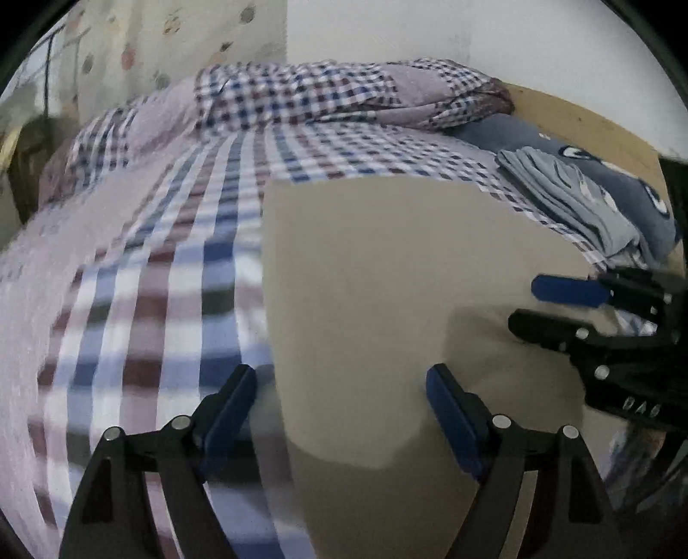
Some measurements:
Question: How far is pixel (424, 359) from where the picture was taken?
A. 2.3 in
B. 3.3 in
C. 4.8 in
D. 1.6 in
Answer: C. 4.8 in

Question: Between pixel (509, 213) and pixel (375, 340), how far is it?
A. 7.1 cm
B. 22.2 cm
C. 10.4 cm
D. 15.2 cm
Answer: B. 22.2 cm

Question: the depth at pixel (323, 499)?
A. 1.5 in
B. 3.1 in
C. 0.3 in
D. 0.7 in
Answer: B. 3.1 in

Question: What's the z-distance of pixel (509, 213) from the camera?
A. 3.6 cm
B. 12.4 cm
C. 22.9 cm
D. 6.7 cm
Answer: C. 22.9 cm

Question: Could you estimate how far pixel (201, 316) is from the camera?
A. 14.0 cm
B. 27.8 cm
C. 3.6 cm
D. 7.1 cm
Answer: A. 14.0 cm

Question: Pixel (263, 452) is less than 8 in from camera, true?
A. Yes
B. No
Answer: A. Yes

